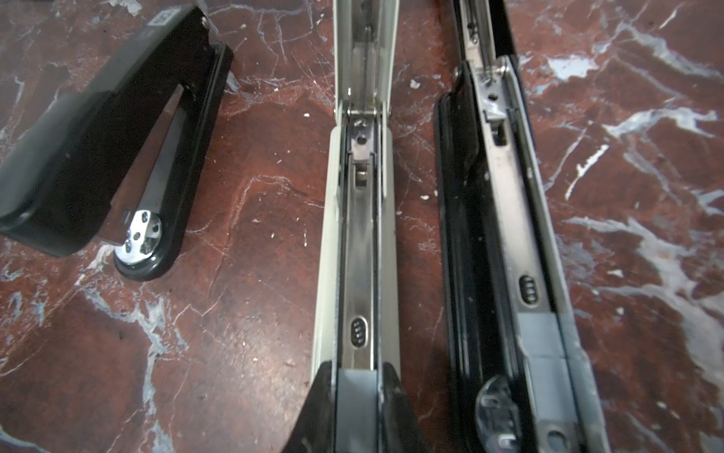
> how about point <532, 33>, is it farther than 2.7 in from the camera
Yes.
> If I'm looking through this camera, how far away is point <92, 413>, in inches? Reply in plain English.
In this image, the depth of point <92, 413> is roughly 4.9 in.
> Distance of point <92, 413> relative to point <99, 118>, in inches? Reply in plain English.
Point <99, 118> and point <92, 413> are 5.2 in apart.
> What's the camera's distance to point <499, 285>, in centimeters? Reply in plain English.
In camera coordinates, point <499, 285> has a depth of 8.6 cm.
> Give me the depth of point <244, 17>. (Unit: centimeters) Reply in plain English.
The distance from the camera to point <244, 17> is 19.1 cm.
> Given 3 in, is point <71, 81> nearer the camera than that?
No.
